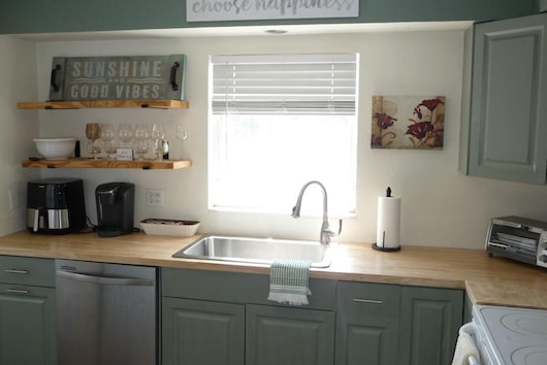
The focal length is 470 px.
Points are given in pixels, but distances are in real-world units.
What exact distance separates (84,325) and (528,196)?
2464 mm

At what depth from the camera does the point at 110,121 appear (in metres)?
3.03

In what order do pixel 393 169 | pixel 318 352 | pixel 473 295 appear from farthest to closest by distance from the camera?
pixel 393 169 > pixel 318 352 > pixel 473 295

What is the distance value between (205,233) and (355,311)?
1119 mm

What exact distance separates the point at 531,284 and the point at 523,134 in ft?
2.15

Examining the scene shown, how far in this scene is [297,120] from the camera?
2.84 metres

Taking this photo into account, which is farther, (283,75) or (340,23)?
(283,75)

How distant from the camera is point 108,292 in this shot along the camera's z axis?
8.06 feet

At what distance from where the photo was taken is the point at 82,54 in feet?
9.85

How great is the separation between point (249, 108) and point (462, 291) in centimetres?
155

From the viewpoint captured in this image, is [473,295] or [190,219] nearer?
[473,295]

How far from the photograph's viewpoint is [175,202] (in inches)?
118

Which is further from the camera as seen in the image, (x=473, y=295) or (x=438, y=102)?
(x=438, y=102)

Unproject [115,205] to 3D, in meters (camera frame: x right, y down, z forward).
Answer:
(-0.95, 0.14, 2.84)

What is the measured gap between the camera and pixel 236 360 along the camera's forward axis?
2361 millimetres

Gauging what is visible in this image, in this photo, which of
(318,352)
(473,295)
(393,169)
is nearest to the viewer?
(473,295)

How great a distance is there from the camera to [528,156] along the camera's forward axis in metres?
2.07

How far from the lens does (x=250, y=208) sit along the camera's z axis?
2.95 meters

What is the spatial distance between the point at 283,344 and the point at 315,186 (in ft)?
3.14

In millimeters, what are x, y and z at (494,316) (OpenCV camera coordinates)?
(809, 488, 1733)

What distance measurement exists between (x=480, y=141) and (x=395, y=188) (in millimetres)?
578

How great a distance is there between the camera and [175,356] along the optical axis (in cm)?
243

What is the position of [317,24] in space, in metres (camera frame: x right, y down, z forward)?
(0.22, -0.80, 2.37)
